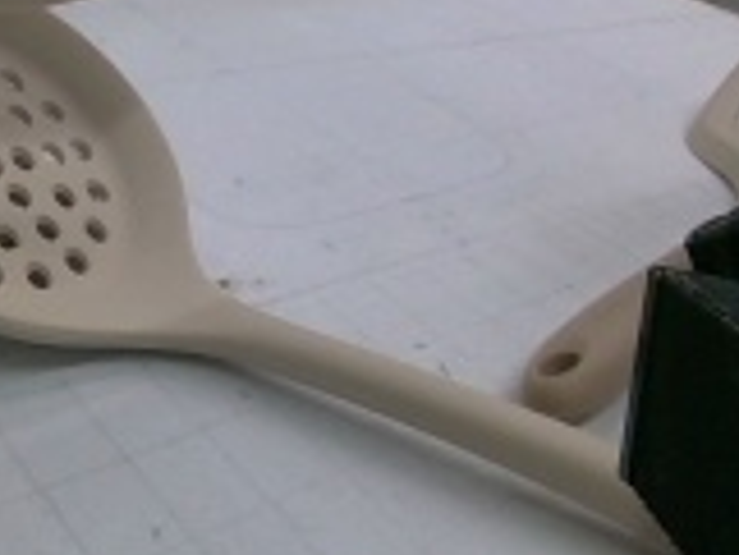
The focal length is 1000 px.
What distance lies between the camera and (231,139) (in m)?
0.333

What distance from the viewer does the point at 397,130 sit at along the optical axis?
373 millimetres

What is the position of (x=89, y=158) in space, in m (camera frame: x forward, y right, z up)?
(0.256, -0.074, 0.032)

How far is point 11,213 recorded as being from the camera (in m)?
0.226

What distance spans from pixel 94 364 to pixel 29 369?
0.048 feet

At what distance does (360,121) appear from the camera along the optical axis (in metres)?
0.373

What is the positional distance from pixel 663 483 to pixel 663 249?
251mm

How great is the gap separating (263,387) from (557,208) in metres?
0.159

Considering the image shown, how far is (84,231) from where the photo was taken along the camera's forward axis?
24.1 cm

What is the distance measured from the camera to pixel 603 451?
215mm

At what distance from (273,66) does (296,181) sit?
9.6 centimetres

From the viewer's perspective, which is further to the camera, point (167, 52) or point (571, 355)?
point (167, 52)

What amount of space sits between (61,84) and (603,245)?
17.9cm

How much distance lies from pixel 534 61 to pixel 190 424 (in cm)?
32.2

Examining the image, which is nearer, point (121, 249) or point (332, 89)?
point (121, 249)

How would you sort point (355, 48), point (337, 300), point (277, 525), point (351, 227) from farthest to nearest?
1. point (355, 48)
2. point (351, 227)
3. point (337, 300)
4. point (277, 525)

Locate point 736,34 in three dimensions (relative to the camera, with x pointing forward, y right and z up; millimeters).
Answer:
(618, 207, 140)

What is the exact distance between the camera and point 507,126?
1.334ft

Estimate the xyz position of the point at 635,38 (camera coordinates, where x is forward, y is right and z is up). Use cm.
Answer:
(56.0, 13.7, 12.6)

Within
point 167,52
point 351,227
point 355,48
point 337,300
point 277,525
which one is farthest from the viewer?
point 355,48

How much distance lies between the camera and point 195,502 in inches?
7.61

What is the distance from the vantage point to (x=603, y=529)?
22.2cm

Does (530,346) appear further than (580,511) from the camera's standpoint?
Yes
